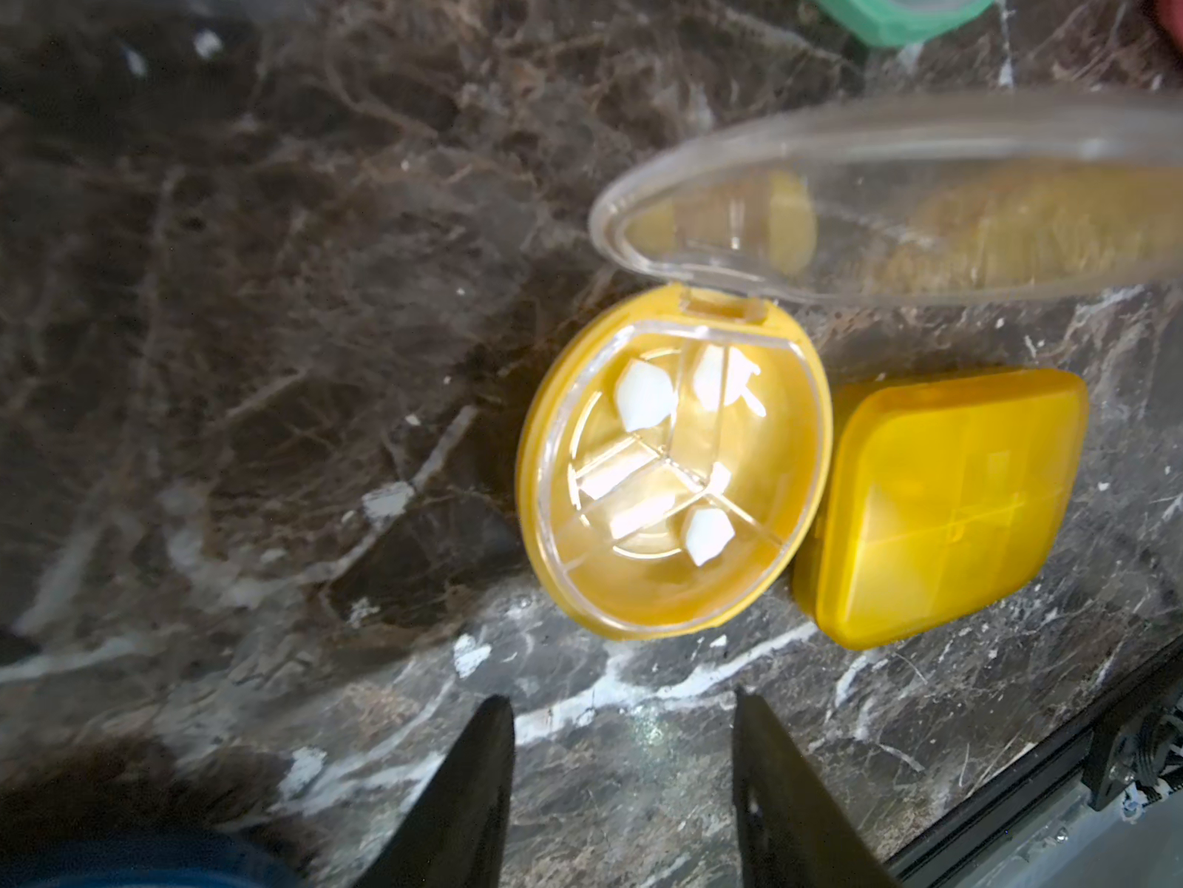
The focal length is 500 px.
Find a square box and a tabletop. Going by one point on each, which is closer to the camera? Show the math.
Square box: pixel (948, 500), depth: about 13.4 cm
Tabletop: pixel (225, 346), depth: about 8.0 cm
Depths: 8.0 < 13.4
Closer to the camera: tabletop
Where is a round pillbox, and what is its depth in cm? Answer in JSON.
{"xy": [674, 461], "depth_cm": 11.0}
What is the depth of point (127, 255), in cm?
7.3
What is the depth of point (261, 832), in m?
0.105
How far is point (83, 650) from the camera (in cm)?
8.4
